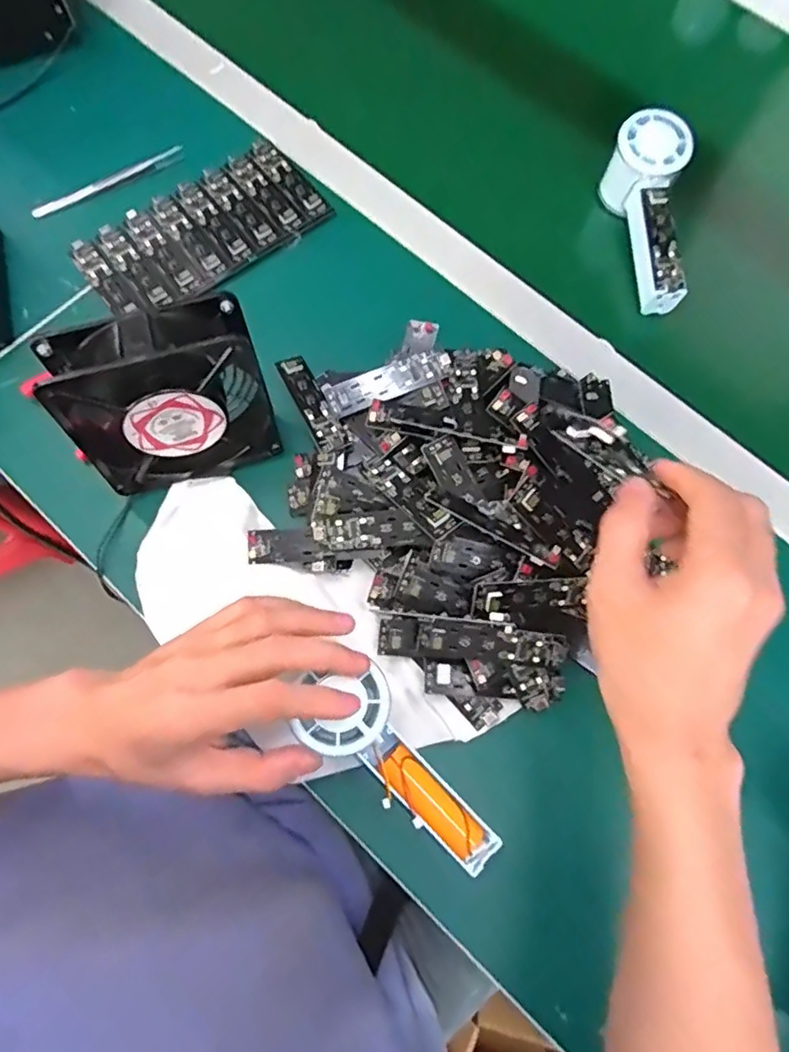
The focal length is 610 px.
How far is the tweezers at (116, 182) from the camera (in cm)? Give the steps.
Opposite edges: (32, 216), (182, 151)
Physical span across the line of sight ~ 13.7 cm
Span in the image = sqrt((182 - 32)**2 + (216 - 151)**2) = 163 px
Depth = focal length * physical span / span in the image = 610 * 13.7 / 163 = 51.3 cm
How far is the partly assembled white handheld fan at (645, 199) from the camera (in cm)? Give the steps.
Opposite edges: (654, 107), (644, 316)
Physical span across the line of sight ~ 17.0 cm
Span in the image = sqrt((654 - 644)**2 + (316 - 107)**2) = 209 px
Depth = focal length * physical span / span in the image = 610 * 17.0 / 209 = 49.6 cm
